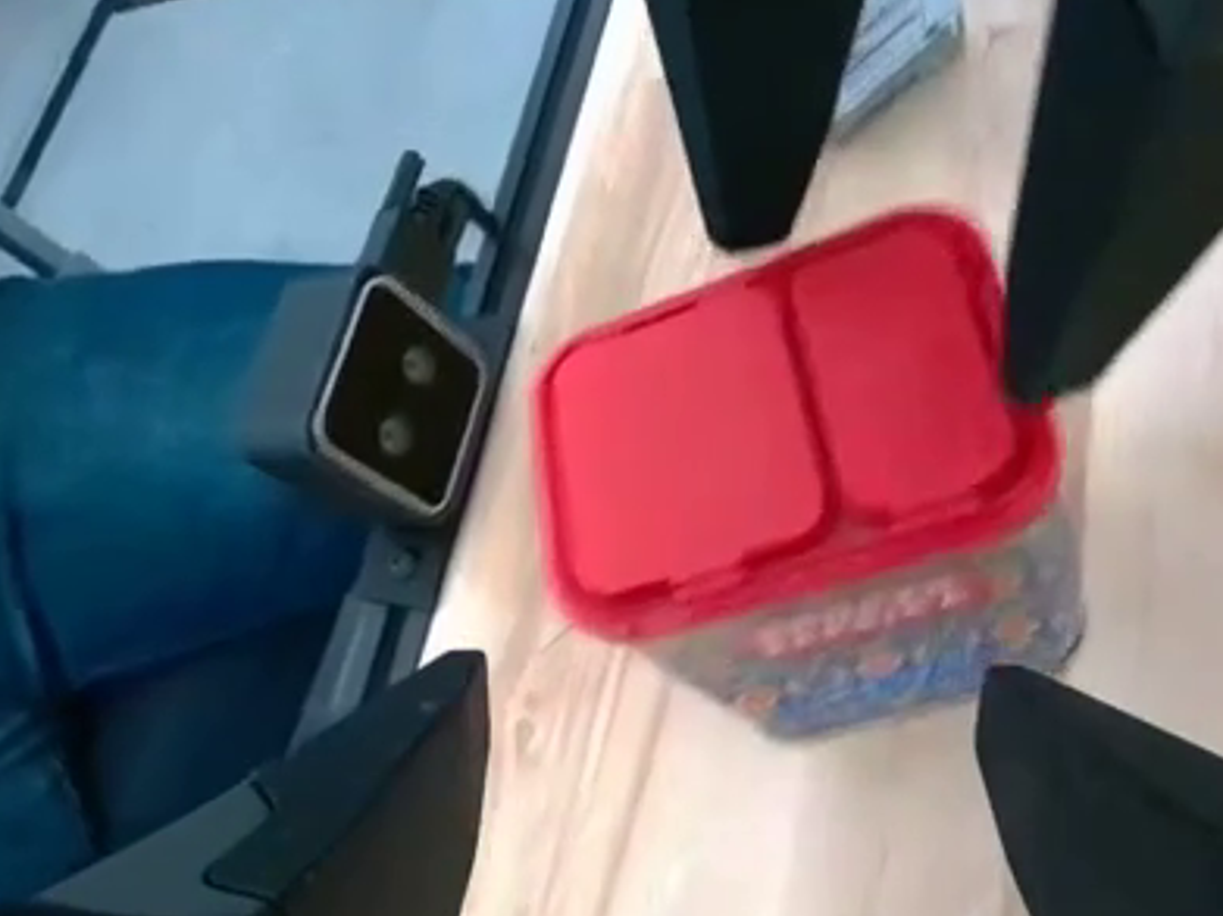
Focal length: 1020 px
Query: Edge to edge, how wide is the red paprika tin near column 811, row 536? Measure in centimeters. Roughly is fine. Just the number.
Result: 6
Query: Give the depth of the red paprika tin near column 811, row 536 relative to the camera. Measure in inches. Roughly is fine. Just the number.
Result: 5
